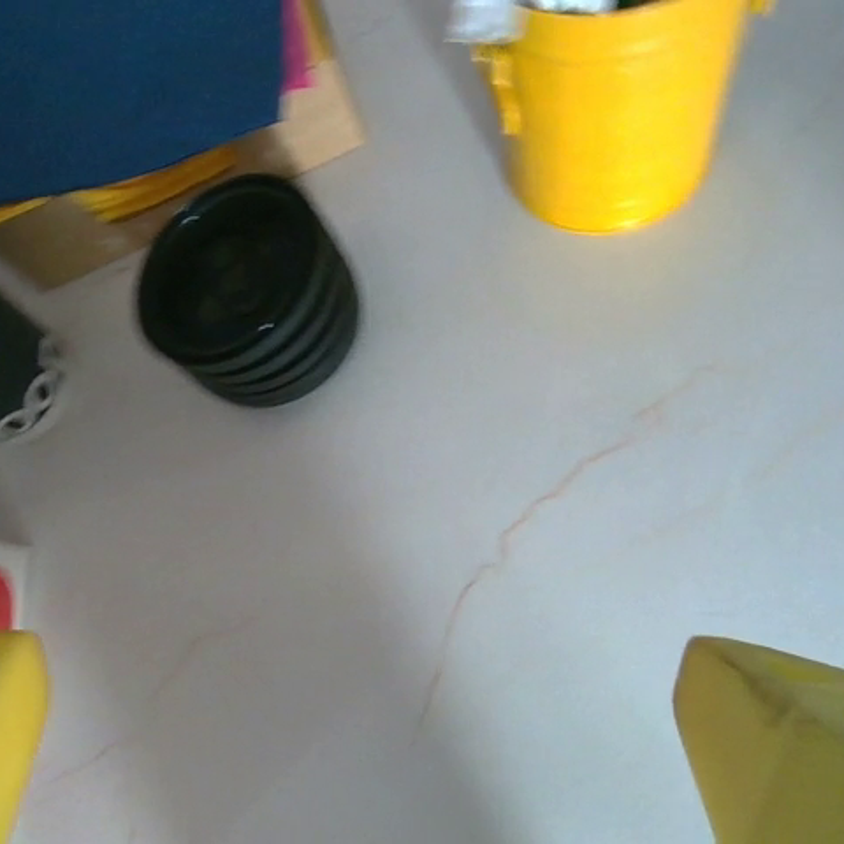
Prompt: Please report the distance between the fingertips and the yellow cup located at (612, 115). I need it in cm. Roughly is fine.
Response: About 23 centimeters.

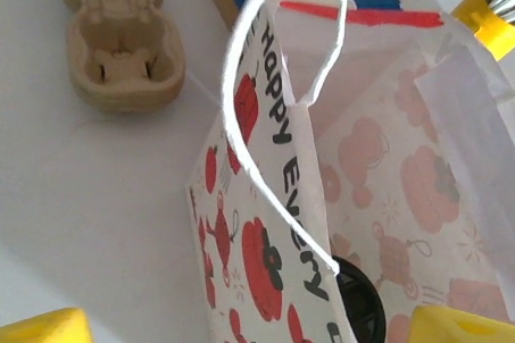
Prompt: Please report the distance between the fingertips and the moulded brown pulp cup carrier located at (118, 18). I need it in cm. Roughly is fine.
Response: About 40 centimeters.

